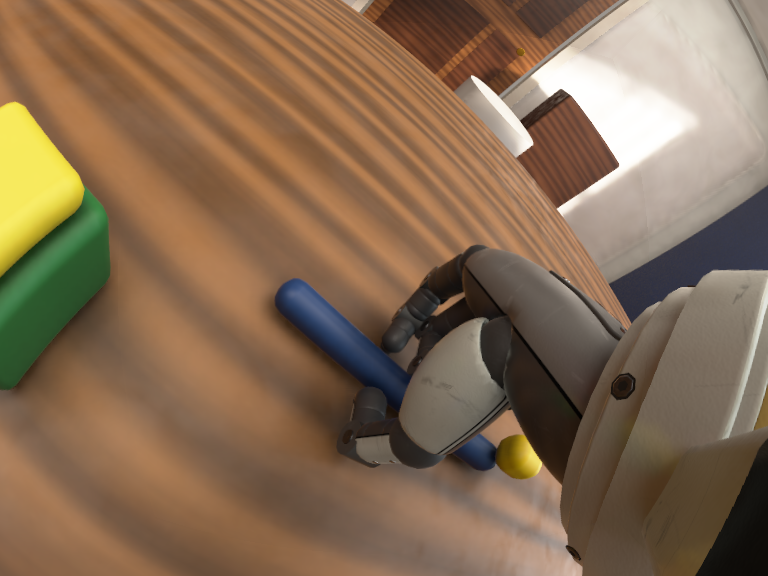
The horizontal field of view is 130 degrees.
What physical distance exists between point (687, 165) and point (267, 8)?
2983 millimetres

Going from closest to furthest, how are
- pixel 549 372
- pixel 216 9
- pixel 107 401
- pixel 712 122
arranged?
1. pixel 549 372
2. pixel 107 401
3. pixel 216 9
4. pixel 712 122

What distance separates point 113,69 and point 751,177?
358.3cm

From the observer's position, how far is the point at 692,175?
178.7 cm

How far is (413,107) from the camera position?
34.7 centimetres

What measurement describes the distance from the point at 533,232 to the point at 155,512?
449 millimetres

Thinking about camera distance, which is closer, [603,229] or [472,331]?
[472,331]

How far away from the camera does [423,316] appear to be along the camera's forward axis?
0.155m

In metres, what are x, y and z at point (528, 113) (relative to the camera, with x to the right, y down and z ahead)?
(1.045, -1.261, 2.072)

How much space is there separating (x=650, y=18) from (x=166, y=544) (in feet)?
9.530

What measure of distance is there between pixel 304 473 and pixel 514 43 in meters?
2.534

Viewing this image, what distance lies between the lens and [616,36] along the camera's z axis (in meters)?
1.448

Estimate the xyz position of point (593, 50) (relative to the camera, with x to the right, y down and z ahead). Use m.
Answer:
(1.423, -1.613, 1.588)

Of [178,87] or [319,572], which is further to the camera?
[178,87]

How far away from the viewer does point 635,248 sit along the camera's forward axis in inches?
93.99

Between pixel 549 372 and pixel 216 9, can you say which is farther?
pixel 216 9

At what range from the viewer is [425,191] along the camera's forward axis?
0.262 m

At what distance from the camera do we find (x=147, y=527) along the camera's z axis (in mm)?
67

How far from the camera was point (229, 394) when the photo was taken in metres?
0.106

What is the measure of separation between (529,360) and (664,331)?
1.16 inches

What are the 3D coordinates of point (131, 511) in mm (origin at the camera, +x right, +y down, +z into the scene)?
(-76, 68, 66)

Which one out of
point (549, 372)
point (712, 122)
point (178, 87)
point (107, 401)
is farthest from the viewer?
point (712, 122)

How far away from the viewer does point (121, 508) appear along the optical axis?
0.065m
